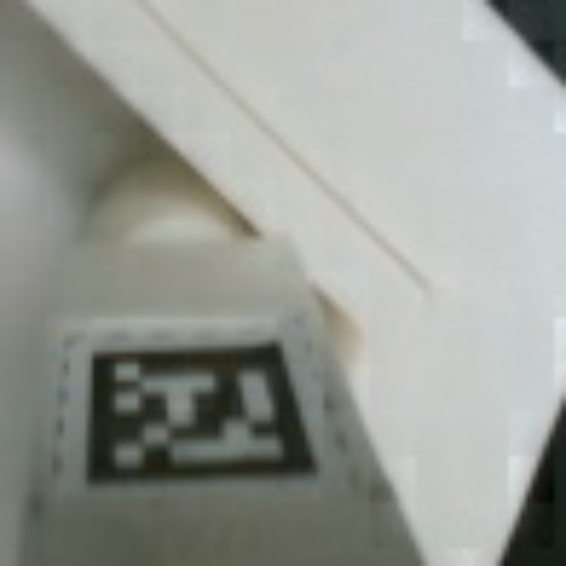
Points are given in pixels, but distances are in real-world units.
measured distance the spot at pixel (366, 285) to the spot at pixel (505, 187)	19mm
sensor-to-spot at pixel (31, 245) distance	141mm
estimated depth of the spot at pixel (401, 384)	125mm
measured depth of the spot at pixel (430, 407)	126mm
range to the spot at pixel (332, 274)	121mm
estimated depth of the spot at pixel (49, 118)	138mm
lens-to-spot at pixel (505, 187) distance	123mm
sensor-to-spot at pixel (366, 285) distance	122mm
